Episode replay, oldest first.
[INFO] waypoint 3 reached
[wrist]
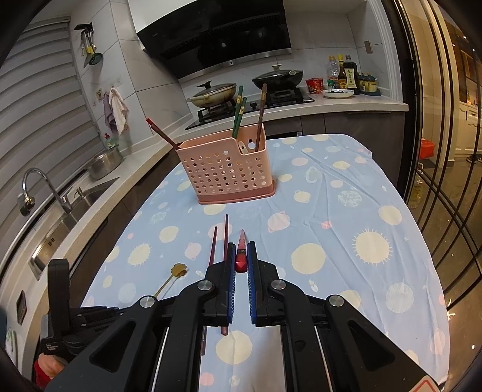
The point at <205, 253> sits 0.319 metres from the camera.
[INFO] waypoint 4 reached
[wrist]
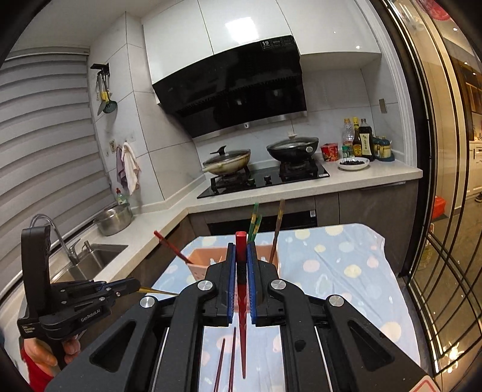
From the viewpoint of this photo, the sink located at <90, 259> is 0.736 metres away.
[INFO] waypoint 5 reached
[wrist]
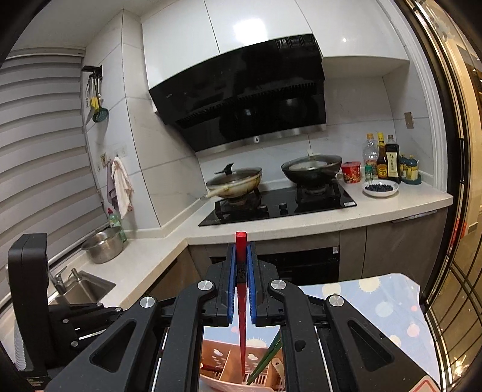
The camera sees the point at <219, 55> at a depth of 0.669 metres.
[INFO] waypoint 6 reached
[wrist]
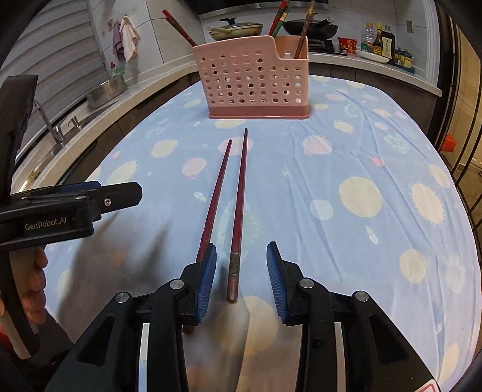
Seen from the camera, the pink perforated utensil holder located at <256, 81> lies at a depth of 0.248 metres.
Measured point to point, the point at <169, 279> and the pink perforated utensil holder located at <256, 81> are 0.290 metres apart.
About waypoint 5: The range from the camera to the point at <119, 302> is 0.436 metres.
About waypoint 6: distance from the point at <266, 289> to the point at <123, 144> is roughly 0.407 metres
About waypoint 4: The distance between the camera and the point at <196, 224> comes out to 1.052 metres.
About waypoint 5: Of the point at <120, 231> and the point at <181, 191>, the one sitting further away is the point at <181, 191>.
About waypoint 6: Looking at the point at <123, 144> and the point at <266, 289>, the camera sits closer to the point at <266, 289>.
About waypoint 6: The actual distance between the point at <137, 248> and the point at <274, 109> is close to 0.284 metres.
